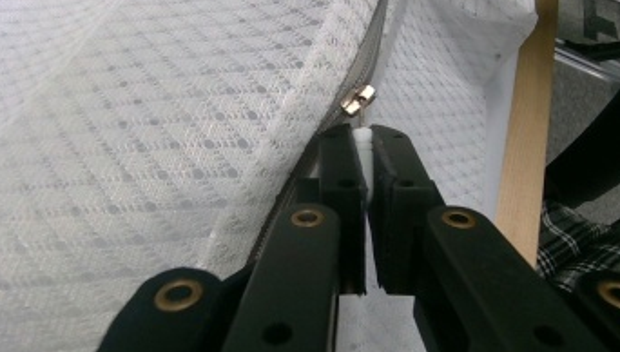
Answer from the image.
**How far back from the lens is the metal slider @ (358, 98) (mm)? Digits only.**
134

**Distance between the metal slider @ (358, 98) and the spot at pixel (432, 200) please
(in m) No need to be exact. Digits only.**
0.06

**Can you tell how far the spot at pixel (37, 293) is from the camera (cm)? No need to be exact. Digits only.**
12

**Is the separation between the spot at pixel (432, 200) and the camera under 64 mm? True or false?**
false

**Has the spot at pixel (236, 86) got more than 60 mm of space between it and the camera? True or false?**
true

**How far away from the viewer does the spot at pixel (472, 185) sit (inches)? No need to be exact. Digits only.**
7

